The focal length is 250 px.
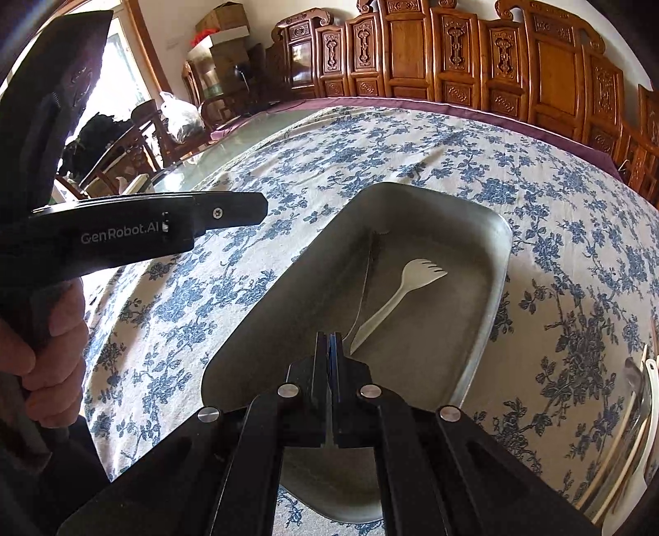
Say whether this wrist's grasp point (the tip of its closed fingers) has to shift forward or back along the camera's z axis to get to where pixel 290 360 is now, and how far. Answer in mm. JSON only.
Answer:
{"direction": "forward", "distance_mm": 49}

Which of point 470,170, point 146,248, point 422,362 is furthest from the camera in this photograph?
point 470,170

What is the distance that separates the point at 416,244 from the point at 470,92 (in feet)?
3.543

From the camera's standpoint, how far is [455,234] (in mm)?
186

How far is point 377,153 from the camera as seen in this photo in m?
0.346

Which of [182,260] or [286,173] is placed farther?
[286,173]

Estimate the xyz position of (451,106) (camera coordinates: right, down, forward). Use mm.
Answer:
(515, -713, 787)

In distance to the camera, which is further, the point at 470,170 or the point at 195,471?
the point at 470,170

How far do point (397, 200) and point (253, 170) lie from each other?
30.4 centimetres

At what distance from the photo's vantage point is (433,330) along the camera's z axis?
0.166m

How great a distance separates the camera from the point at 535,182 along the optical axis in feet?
0.793

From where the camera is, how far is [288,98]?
1.381 m

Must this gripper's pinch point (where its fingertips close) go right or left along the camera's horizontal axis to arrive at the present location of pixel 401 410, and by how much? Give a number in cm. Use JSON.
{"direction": "right", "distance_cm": 2.1}

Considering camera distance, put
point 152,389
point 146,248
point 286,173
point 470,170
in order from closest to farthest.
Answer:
1. point 146,248
2. point 152,389
3. point 470,170
4. point 286,173

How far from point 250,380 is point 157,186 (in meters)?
0.664

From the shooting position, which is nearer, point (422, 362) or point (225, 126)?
point (422, 362)

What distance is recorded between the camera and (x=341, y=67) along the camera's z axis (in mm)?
1042

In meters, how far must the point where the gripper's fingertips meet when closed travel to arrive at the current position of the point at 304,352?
0.058

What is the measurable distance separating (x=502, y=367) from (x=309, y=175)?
1.071 feet

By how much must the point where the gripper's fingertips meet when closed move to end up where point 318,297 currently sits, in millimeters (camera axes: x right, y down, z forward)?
(-9, -22, 61)

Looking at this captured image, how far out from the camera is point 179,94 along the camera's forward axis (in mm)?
1292

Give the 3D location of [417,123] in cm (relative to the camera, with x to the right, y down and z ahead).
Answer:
(17.6, -30.7, 41.3)

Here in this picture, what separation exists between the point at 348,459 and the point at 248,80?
5.954ft

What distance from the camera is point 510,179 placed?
0.254 meters

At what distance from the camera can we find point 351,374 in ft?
0.299

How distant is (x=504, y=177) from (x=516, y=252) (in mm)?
146

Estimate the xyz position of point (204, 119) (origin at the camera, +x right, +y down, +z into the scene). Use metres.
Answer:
(-0.777, -0.999, 1.233)
